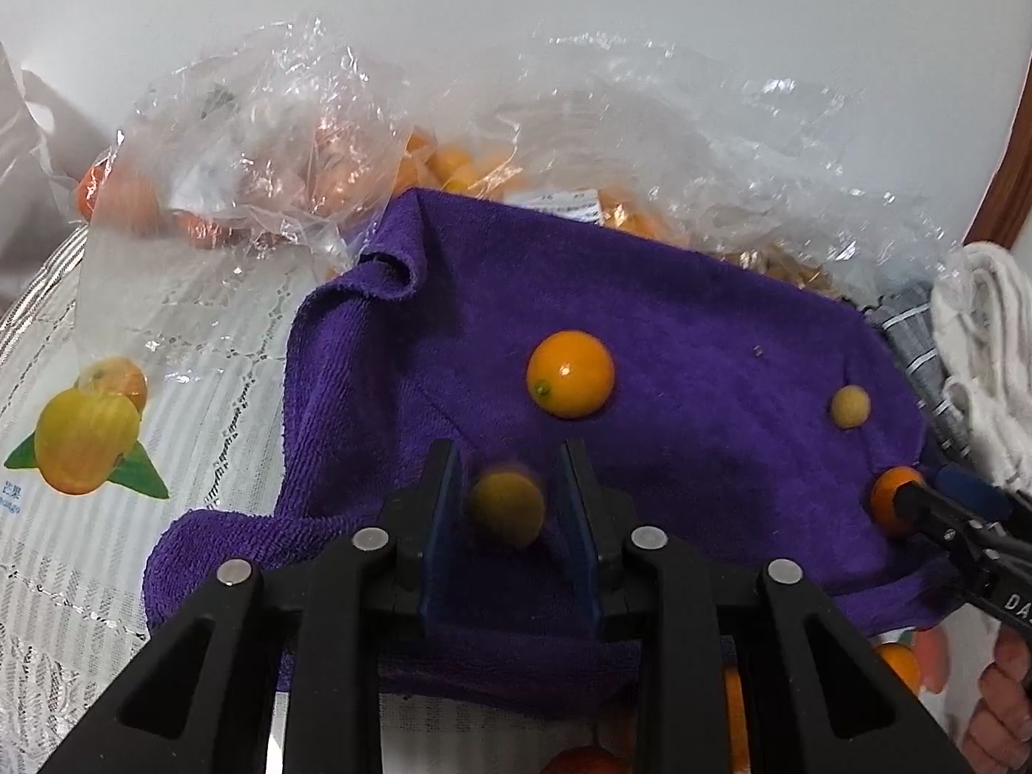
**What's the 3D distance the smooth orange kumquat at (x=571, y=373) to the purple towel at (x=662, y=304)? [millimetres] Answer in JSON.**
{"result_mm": 111}

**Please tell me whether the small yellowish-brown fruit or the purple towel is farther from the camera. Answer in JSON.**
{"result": "purple towel"}

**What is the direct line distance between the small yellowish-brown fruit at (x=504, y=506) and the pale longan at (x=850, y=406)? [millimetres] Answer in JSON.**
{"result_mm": 218}

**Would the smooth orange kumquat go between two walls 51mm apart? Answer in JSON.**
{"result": true}

